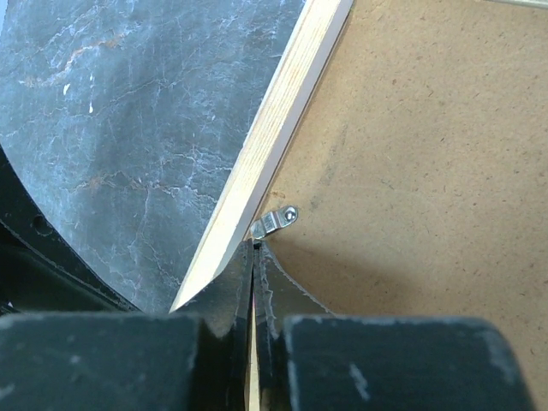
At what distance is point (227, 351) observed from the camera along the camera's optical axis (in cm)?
4.6

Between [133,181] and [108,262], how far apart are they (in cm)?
5.7

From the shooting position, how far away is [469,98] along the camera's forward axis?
4.56 inches

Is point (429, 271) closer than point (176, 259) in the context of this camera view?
Yes

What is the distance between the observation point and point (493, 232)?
11.0cm

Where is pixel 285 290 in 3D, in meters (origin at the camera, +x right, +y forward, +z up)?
(0.003, 0.093, -0.021)

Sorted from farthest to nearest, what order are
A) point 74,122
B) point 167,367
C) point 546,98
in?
1. point 74,122
2. point 546,98
3. point 167,367

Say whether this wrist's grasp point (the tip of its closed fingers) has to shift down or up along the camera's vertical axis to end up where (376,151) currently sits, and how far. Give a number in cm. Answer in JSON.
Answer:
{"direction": "up", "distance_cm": 3.6}

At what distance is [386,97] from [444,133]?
0.079 feet

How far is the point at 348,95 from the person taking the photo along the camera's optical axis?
139 mm

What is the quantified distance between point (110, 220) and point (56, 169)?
9.0 cm

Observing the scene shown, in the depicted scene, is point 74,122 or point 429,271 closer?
point 429,271

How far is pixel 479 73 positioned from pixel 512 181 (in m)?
0.034

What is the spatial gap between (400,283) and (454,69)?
0.070 meters

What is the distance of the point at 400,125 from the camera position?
127mm

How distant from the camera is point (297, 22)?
153mm

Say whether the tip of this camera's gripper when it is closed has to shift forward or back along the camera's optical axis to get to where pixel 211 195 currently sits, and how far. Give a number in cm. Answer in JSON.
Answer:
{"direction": "forward", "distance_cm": 3.9}

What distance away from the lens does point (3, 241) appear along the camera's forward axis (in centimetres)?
14.2

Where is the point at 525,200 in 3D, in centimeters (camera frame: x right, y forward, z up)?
(7.1, 10.7, 0.1)

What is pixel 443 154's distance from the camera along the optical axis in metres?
0.119

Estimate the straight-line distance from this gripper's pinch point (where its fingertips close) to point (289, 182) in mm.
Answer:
30

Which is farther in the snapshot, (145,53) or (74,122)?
(74,122)

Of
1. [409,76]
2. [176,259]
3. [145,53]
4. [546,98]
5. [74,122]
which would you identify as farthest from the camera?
[74,122]

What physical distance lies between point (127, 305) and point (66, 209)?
0.138m

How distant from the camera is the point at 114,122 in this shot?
0.245 m

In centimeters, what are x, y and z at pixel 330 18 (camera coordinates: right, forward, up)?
(2.2, 14.2, 7.2)

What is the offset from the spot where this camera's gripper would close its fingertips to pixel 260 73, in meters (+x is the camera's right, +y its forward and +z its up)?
(0.002, 0.027, 0.080)
